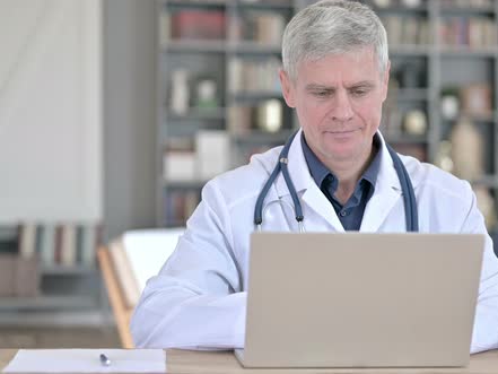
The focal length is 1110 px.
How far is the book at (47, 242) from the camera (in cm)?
840.6
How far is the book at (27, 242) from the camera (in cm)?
835.9
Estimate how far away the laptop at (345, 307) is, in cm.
165.1
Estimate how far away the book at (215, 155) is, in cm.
859.4
